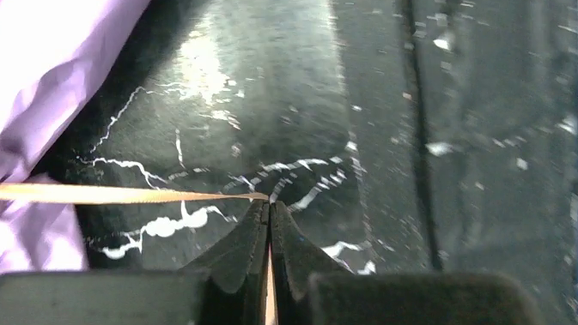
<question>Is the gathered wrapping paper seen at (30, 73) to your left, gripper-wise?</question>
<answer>yes</answer>
